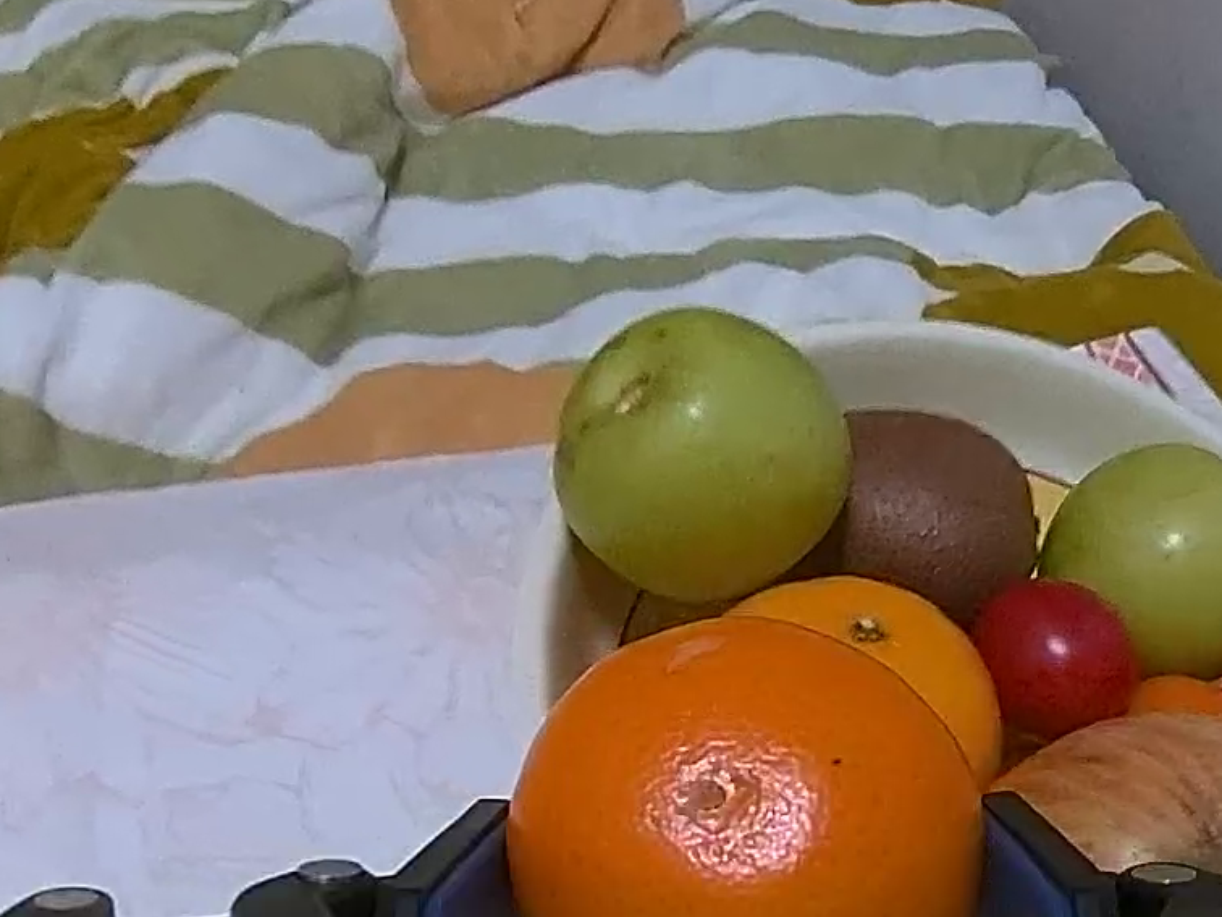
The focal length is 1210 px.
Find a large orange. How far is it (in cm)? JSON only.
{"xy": [739, 812], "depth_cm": 12.2}
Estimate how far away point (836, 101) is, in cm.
74.2
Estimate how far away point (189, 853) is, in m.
0.204
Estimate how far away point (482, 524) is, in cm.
27.1
